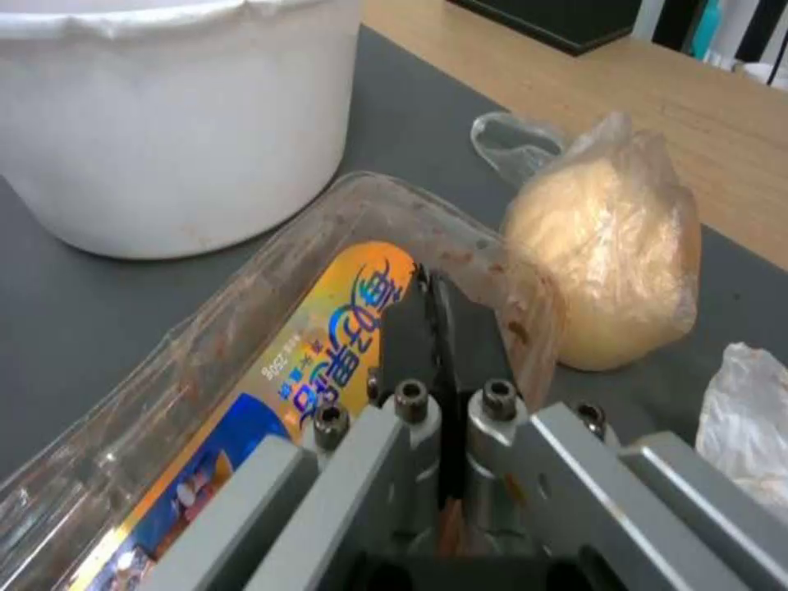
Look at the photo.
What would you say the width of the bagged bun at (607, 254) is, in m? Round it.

0.06 m, roughly.

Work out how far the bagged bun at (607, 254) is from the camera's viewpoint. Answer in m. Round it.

Maybe 0.15 m.

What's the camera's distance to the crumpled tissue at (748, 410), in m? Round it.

It's roughly 0.13 m from the lens.

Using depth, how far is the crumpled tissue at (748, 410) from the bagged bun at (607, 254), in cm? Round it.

Best guess: 6 cm.

